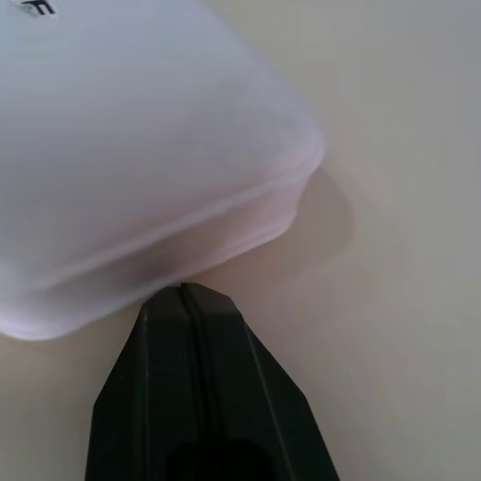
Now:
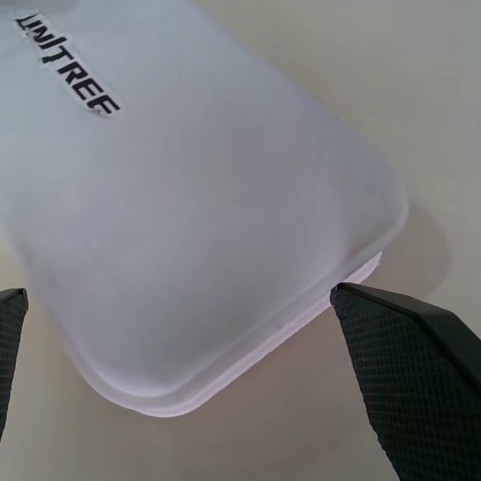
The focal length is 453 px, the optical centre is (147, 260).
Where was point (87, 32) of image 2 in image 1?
out of view
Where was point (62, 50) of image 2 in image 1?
out of view
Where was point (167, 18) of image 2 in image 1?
out of view
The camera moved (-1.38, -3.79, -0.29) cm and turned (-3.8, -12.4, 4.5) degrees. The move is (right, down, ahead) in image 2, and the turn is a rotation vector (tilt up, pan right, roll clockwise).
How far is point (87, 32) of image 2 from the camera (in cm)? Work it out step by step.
In image 1: out of view, so can't triangulate
Estimated depth ≈ 15.5 cm
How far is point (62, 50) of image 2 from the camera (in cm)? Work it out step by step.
In image 1: out of view, so can't triangulate
Estimated depth ≈ 15.2 cm
